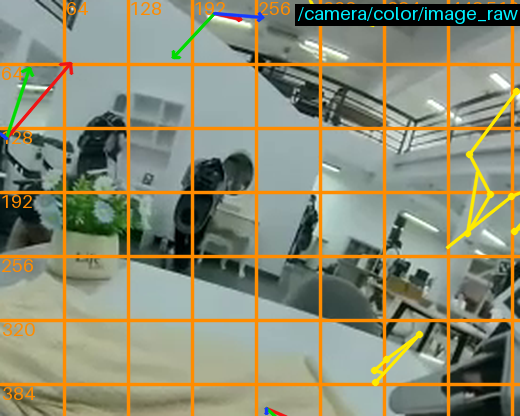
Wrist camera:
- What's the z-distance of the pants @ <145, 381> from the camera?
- ~0.21 m
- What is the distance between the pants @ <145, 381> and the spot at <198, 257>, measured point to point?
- ~3.68 m
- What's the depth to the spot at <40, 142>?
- ~2.91 m
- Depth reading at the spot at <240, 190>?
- ~4.09 m
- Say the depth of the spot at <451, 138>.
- ~4.75 m
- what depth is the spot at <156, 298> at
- ~0.46 m
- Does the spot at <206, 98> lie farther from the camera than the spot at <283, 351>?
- yep
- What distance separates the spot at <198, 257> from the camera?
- ~3.79 m
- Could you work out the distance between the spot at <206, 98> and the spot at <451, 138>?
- ~3.99 m
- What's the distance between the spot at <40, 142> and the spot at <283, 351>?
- ~3.77 m
